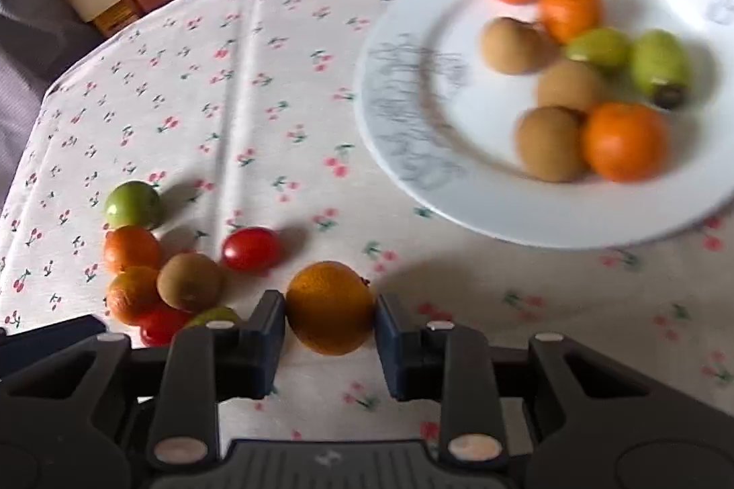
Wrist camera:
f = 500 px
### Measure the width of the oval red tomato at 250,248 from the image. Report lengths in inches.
about 1.0 inches

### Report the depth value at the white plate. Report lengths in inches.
about 8.6 inches

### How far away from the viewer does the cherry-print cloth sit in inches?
about 12.0 inches

